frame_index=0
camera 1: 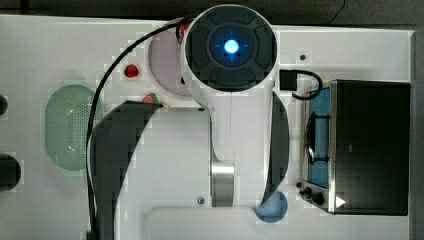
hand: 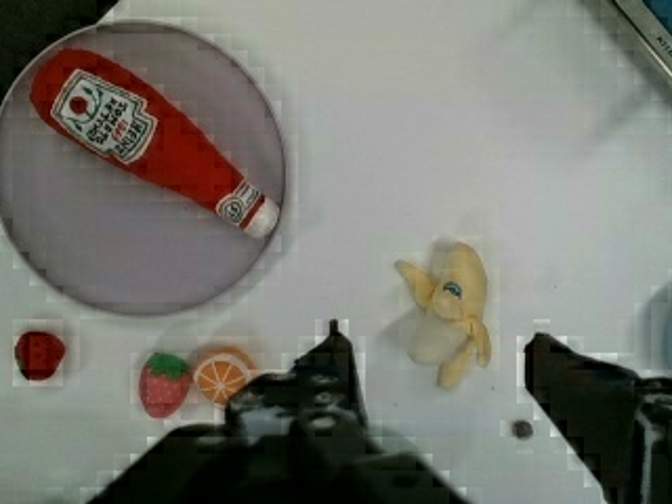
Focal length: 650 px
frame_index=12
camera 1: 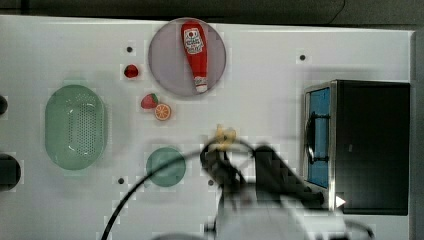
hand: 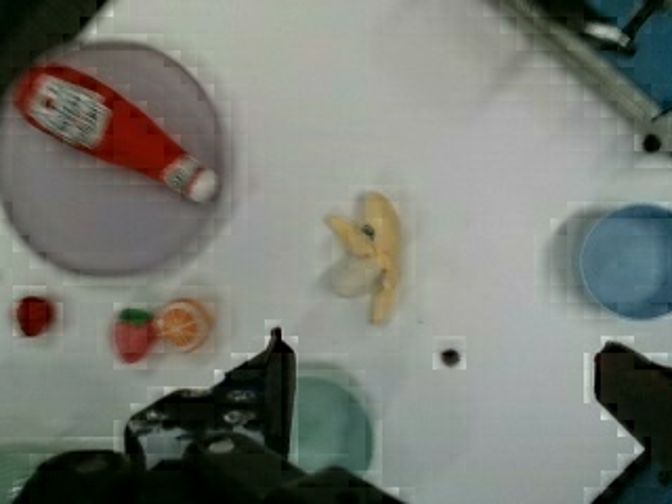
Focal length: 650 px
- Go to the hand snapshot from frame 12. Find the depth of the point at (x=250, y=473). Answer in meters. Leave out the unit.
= 0.094
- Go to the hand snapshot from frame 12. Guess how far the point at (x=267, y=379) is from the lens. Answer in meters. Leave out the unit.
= 0.132
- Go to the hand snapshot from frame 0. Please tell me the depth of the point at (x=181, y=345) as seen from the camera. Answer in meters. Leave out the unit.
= 0.580
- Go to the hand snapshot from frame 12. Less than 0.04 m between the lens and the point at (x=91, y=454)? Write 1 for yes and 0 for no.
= 0
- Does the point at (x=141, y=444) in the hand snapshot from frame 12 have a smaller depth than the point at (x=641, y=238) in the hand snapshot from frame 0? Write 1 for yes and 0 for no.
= 1
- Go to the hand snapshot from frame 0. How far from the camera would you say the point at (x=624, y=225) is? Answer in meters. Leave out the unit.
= 0.604
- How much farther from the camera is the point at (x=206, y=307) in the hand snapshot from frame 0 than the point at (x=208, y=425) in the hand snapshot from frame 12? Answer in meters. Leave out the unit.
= 0.465
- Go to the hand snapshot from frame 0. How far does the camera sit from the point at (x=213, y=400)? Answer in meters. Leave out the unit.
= 0.567
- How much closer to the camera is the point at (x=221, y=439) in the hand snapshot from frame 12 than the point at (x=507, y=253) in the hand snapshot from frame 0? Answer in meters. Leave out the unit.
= 0.493
